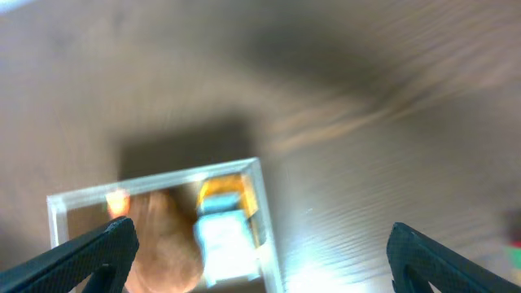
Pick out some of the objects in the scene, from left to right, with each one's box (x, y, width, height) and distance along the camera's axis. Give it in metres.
orange object: [106, 190, 23, 28], 0.270 m
brown object: [125, 190, 79, 103], 0.256 m

